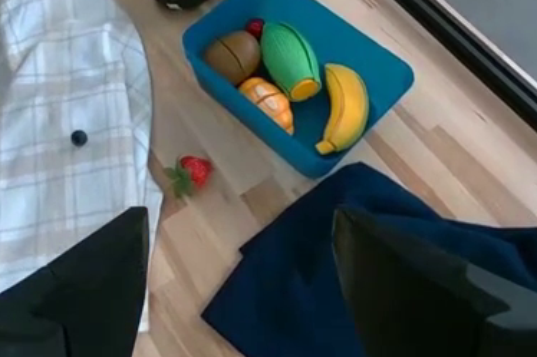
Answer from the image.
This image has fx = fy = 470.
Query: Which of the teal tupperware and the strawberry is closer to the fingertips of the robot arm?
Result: strawberry
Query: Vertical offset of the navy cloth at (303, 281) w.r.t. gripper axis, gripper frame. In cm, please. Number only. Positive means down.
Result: 19.1
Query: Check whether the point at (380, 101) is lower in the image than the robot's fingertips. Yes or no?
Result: no
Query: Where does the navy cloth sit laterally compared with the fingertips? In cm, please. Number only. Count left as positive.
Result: -7.4
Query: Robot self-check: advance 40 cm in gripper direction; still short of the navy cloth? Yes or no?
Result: no
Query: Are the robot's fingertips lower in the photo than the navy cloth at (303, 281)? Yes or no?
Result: no
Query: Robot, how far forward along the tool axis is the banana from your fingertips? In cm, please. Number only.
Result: 32.6
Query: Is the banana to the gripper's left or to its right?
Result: right
